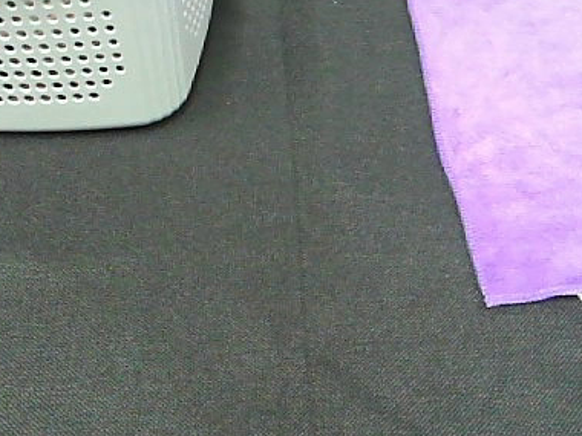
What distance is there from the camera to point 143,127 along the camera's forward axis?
0.535 m

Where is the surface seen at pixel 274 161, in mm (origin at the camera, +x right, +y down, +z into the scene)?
(-11, -38, 512)

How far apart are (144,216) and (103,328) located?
0.085 metres

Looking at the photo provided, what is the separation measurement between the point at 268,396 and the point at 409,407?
0.074 m

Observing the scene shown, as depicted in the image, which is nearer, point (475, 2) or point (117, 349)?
point (117, 349)

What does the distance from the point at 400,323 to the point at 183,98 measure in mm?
226

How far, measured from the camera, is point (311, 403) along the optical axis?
15.50 inches

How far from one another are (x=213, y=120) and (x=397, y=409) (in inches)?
9.86

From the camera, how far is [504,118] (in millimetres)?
533

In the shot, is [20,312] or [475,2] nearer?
[20,312]

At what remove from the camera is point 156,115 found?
1.721 feet

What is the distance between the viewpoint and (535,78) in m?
0.559

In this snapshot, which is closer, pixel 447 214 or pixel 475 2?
pixel 447 214

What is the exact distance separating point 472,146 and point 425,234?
0.285ft

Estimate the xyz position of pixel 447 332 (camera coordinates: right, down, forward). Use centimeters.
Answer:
(8.8, 6.4, 42.1)

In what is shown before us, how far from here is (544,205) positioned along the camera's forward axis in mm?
484

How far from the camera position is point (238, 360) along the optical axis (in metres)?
0.411

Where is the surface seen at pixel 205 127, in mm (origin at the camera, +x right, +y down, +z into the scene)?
(-60, -63, 534)

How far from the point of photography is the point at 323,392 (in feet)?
1.304

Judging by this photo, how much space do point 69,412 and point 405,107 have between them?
1.007 feet

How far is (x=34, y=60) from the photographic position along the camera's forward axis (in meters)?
0.478
